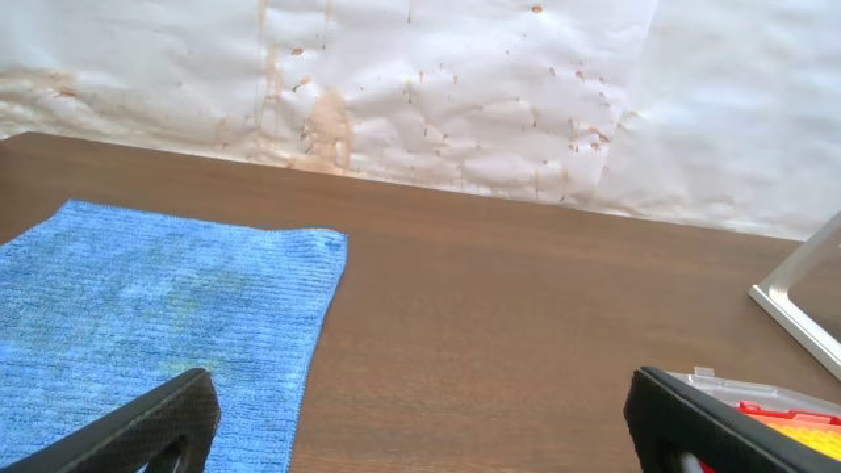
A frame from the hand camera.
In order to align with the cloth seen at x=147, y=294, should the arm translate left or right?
left
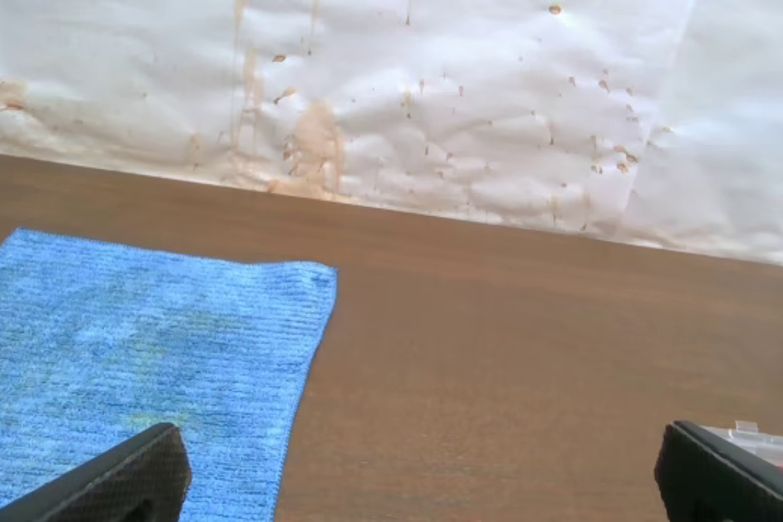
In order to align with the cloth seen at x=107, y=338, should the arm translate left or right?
left
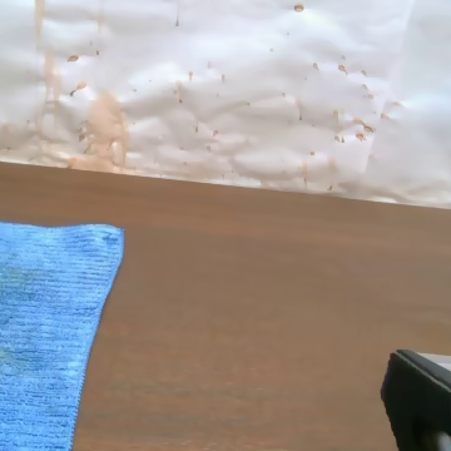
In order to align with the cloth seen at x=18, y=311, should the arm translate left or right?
left
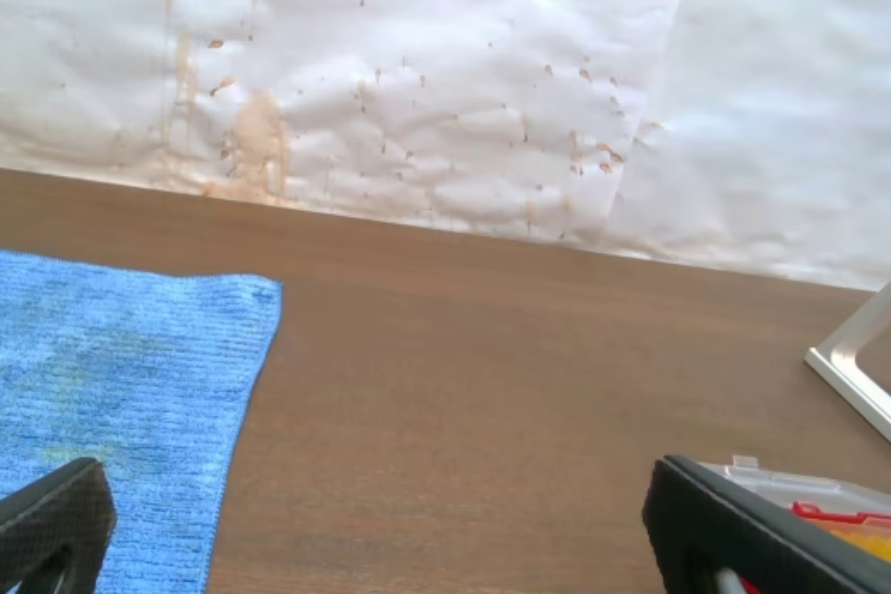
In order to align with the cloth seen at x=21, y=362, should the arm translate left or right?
left
